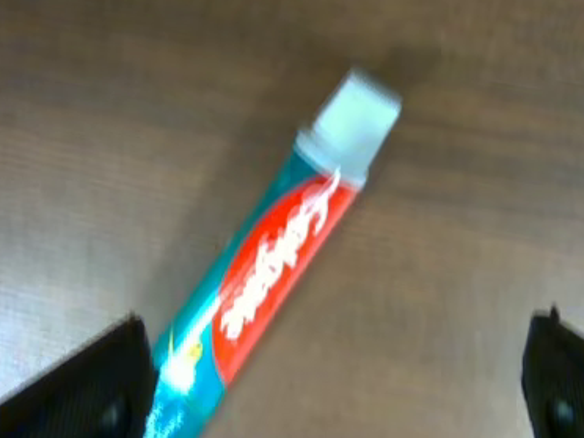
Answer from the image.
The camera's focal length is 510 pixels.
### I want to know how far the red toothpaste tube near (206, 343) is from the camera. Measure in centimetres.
About 14.0 centimetres.

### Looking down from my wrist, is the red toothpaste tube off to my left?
Yes.

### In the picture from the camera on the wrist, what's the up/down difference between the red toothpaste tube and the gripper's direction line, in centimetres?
Moving 3.4 centimetres down aligns it.

